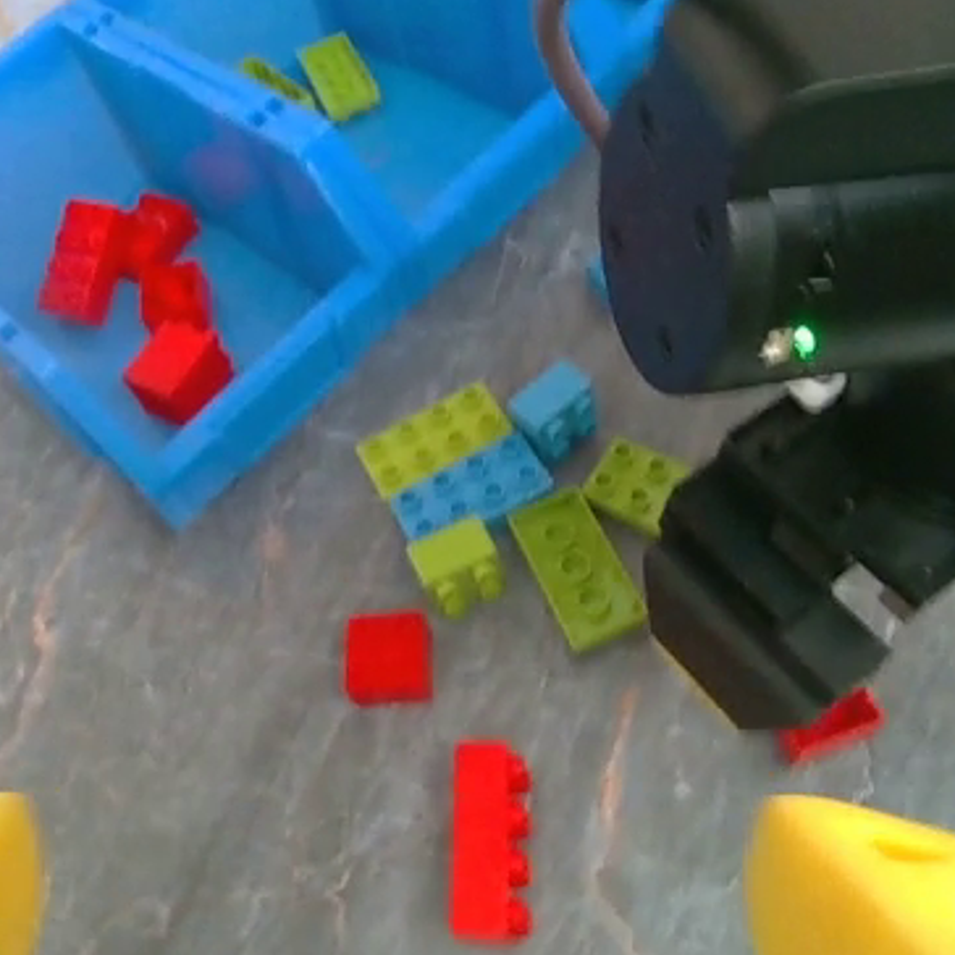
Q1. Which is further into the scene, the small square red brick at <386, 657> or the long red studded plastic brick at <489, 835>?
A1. It would be the small square red brick.

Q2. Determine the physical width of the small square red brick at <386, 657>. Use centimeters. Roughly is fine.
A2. It's about 3 centimeters across.

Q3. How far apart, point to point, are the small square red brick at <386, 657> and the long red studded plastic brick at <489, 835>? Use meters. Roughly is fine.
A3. approx 0.08 meters

